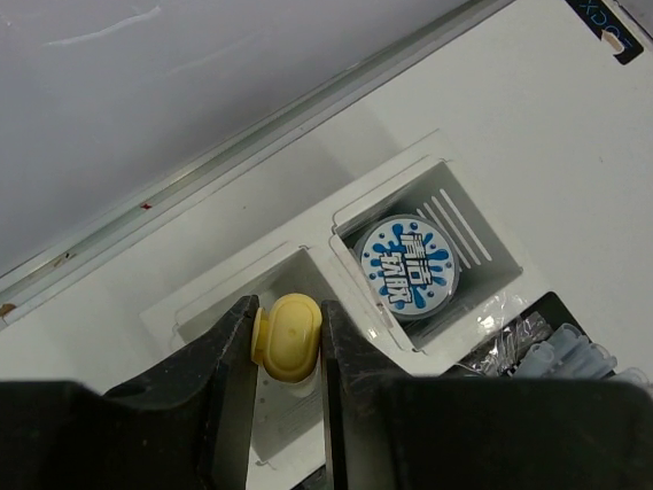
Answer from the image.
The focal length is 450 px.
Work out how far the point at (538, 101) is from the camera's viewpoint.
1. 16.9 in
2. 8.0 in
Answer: 1
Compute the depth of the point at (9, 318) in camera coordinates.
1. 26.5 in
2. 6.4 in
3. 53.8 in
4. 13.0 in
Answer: 4
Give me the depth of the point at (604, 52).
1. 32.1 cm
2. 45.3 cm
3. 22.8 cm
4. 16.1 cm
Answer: 2
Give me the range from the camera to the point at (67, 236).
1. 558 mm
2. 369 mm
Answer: 2
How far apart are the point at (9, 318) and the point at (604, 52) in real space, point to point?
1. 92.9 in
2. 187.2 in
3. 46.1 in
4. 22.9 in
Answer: 4
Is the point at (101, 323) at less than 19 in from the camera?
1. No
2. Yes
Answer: 2
